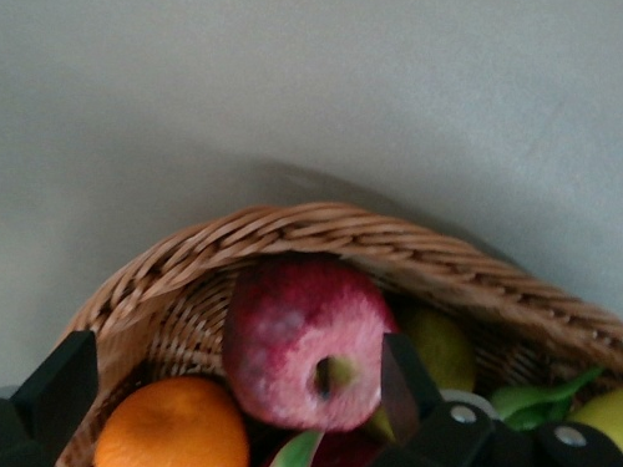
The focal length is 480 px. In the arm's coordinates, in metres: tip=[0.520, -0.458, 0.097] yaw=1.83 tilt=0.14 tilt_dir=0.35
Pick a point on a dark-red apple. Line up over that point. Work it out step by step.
Dark-red apple: at (309, 341)
Where the gripper would land: (242, 322)
Gap right in the picture ~ 0.025 m
Gap up in the picture ~ -0.002 m
Picture right, in the arm's axes = (cos(yaw), sin(yaw)) = (cos(1.83), sin(1.83)) = (-0.256, 0.967)
Picture up, in the arm's axes = (-sin(yaw), cos(yaw)) = (-0.967, -0.256)
Move = gap right * picture right + gap up * picture up = 0.025 * (-0.256, 0.967) + (-0.002) * (-0.967, -0.256) = (-0.004, 0.025) m
New position = tip + move = (0.520, -0.458) + (-0.004, 0.025) = (0.516, -0.433) m
Length of the move = sqrt((-0.004)**2 + 0.025**2) = 0.025 m
Lined up already (within 0.02 m)? 0.025 >= 0.02, so no
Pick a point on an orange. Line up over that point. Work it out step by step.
Orange: at (172, 427)
Where the gripper would land: (242, 322)
Gap right in the picture ~ -0.034 m
Gap up in the picture ~ -0.062 m
Picture right, in the arm's axes = (cos(yaw), sin(yaw)) = (cos(1.83), sin(1.83)) = (-0.256, 0.967)
Picture up, in the arm's axes = (-sin(yaw), cos(yaw)) = (-0.967, -0.256)
Move = gap right * picture right + gap up * picture up = -0.034 * (-0.256, 0.967) + (-0.062) * (-0.967, -0.256) = (0.069, -0.017) m
New position = tip + move = (0.520, -0.458) + (0.069, -0.017) = (0.589, -0.475) m
Length of the move = sqrt(0.069**2 + (-0.017)**2) = 0.071 m
Lined up already (within 0.02 m)? 0.071 >= 0.02, so no
